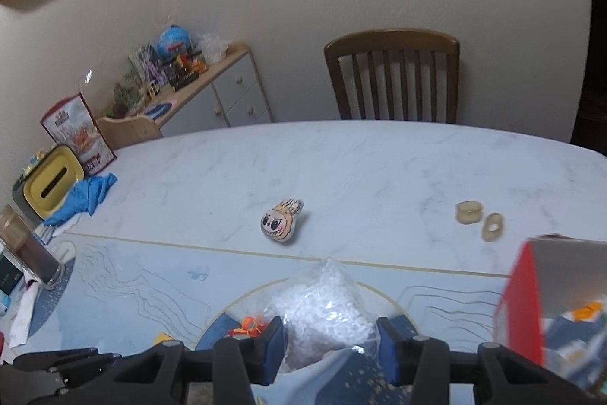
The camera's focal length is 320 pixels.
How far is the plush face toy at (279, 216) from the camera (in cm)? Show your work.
True size ~ 5.5 cm
Edge pixels: (273, 241), (285, 199)
Size in the image = sqrt((285 - 273)**2 + (241 - 199)**2) = 44 px
Depth = focal length * true size / size in the image = 320 * 5.5 / 44 = 40.0 cm
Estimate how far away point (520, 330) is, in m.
0.191
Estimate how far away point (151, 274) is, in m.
0.405
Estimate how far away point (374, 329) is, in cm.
13.2
